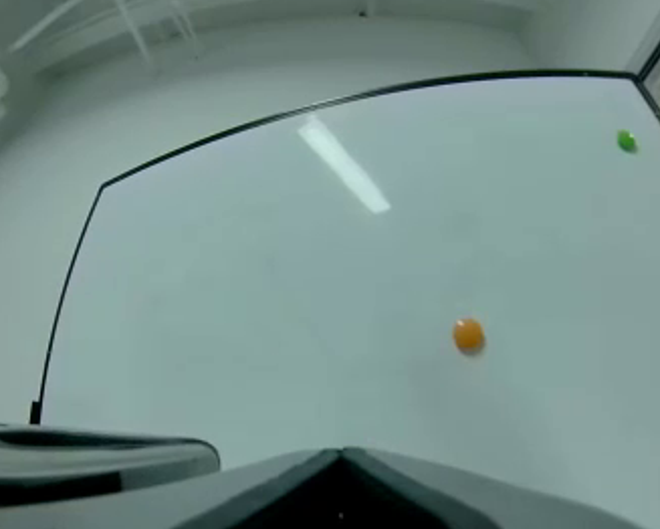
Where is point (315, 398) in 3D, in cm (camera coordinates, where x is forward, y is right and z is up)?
(31.2, -1.6, -14.6)

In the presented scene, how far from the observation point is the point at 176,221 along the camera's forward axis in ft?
1.72

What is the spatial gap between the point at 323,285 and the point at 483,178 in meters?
0.24

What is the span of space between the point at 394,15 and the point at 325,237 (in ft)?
6.96

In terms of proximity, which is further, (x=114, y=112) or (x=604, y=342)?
(x=114, y=112)

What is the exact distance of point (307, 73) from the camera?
1.49 m

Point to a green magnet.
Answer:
(626, 142)

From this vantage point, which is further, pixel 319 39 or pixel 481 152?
pixel 319 39

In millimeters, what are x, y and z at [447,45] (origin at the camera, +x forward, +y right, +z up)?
(1553, 676, 1321)

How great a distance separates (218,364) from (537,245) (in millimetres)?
412

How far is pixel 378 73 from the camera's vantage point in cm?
145.7

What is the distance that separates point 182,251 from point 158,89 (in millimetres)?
1714

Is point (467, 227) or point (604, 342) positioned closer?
point (604, 342)

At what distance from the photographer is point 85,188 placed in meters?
1.36

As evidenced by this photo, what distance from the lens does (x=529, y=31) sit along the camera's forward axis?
149.0 cm

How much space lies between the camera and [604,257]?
0.27 metres

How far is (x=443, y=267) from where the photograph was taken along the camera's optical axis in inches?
12.81

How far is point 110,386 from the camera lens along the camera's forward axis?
42.6cm
